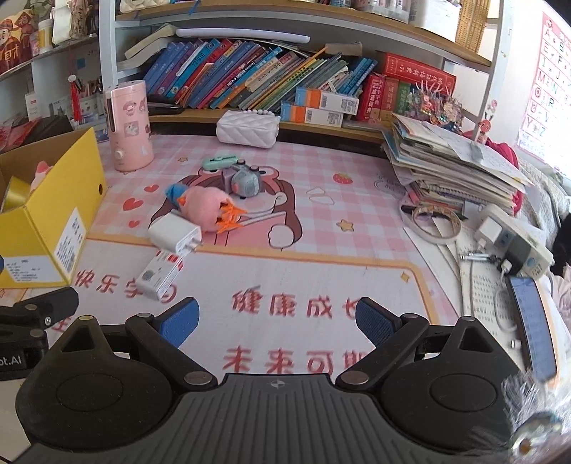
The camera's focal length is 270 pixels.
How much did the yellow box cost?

I can't tell the yellow box's price from the photo.

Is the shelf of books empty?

No, the shelf is full of books.

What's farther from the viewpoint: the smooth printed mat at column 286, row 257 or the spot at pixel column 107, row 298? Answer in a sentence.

In this photo, of the smooth printed mat at column 286, row 257 and the spot at pixel column 107, row 298, the more distant one is the smooth printed mat at column 286, row 257.

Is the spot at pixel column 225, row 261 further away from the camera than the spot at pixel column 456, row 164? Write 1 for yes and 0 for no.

0

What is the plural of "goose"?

Geese

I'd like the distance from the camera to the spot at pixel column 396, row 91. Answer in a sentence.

Relative to the camera, the spot at pixel column 396, row 91 sits at a depth of 588 millimetres.

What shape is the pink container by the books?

The pink container is roughly cylindrical.

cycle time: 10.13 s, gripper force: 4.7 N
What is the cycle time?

The cycle time is 10.13 s.

